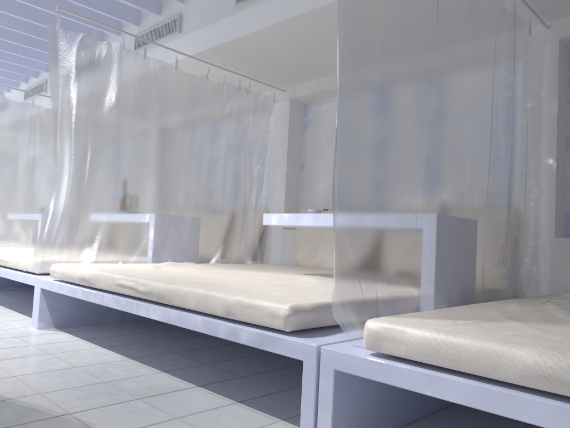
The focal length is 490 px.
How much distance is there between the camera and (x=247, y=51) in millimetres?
3701

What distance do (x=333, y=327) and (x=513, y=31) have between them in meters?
1.89

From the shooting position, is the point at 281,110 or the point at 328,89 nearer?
the point at 328,89

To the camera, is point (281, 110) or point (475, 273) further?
point (281, 110)

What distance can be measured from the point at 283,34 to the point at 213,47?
588mm

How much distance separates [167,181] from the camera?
3.62 meters

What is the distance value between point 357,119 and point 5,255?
3022mm

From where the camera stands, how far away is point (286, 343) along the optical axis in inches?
60.4

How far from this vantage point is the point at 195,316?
1865 mm

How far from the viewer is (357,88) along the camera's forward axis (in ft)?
5.20

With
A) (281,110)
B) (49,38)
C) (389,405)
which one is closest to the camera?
(389,405)

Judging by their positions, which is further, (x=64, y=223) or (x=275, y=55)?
(x=275, y=55)

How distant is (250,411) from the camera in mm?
1726

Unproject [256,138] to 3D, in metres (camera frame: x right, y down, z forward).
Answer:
(-0.25, -0.66, 4.31)

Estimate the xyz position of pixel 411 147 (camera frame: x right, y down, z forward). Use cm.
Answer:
(46, -24, 180)

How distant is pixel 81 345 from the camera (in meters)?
2.59

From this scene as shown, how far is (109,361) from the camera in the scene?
2285mm

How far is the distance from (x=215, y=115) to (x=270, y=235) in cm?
121

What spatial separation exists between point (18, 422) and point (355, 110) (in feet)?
4.70

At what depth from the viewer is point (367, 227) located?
1.63 m

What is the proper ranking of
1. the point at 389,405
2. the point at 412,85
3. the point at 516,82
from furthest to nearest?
the point at 516,82
the point at 412,85
the point at 389,405

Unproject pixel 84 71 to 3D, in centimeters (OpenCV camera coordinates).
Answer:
(-129, -92, 319)

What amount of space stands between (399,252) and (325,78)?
2.75m
